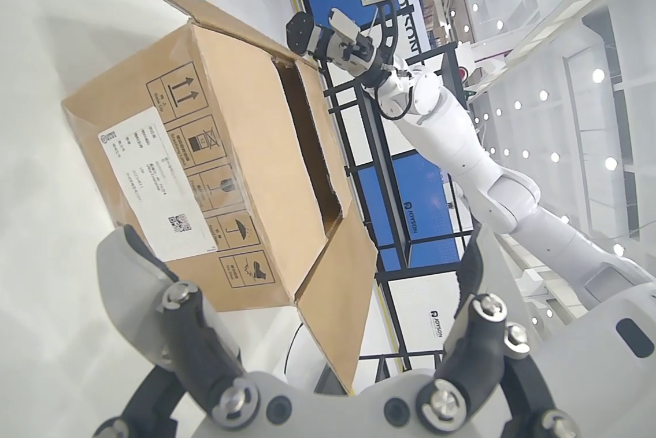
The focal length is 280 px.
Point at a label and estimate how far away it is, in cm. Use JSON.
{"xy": [137, 146], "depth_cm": 22.2}
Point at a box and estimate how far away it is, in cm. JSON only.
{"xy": [207, 139], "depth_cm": 20.8}
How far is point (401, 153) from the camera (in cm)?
312.0
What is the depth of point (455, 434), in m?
0.052
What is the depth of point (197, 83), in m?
0.196
